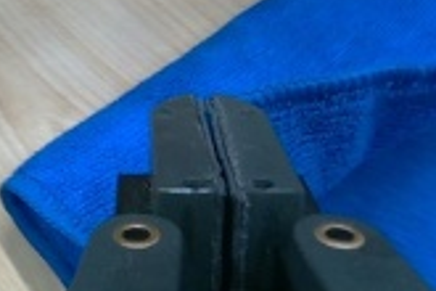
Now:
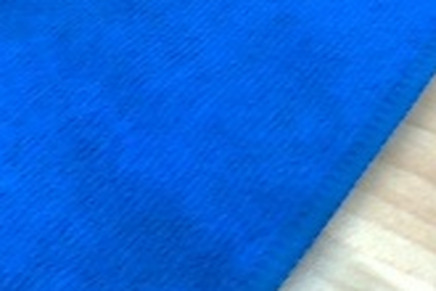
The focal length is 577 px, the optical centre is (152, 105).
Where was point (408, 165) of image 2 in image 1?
out of view
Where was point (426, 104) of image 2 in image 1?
out of view
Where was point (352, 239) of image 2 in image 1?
out of view
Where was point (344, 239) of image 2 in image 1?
out of view
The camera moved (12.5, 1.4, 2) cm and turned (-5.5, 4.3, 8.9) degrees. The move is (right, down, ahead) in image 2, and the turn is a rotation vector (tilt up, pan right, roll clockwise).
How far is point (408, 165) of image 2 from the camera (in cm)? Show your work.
Match in image 1: out of view, so can't triangulate
Depth ≈ 14.1 cm
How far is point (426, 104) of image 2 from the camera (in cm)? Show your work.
Match in image 1: out of view, so can't triangulate
Depth ≈ 15.0 cm
